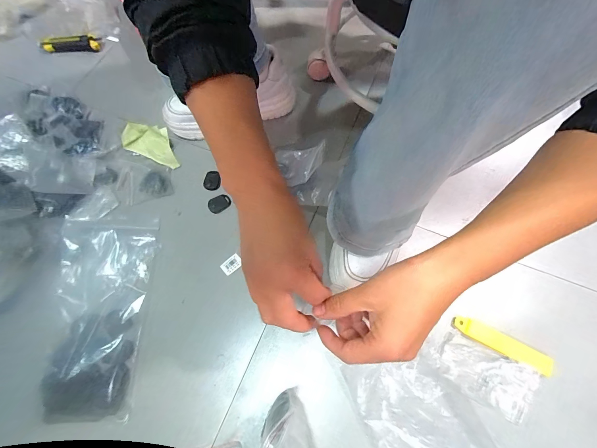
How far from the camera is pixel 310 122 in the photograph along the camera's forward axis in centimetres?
54.5

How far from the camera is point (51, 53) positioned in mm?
632

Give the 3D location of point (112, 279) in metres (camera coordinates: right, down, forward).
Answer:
(-0.289, 0.087, 0.428)

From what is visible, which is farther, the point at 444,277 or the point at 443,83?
the point at 444,277

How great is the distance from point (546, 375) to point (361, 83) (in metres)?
0.590

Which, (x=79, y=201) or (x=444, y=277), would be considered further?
(x=79, y=201)

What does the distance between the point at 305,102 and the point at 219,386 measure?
52.3cm

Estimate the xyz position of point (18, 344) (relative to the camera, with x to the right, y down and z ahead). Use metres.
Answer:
(-0.425, 0.183, 0.418)

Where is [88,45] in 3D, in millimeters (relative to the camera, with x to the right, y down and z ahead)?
(-475, -403, 622)

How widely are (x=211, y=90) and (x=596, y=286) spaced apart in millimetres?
614

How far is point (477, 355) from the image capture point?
0.396 metres

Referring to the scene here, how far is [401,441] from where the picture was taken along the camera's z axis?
0.353 meters

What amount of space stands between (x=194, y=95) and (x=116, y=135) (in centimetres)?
43.5

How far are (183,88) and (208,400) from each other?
386 mm

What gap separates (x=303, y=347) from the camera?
0.402 m

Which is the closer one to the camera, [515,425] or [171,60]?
[171,60]

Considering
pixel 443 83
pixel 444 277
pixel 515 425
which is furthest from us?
pixel 515 425

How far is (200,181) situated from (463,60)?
1.490ft

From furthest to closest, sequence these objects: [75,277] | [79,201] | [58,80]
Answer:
[58,80] > [79,201] > [75,277]

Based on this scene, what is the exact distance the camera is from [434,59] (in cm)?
15.6

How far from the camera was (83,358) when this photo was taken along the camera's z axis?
0.377 meters

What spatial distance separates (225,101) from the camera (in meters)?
0.217

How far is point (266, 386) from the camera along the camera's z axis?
15.13 inches
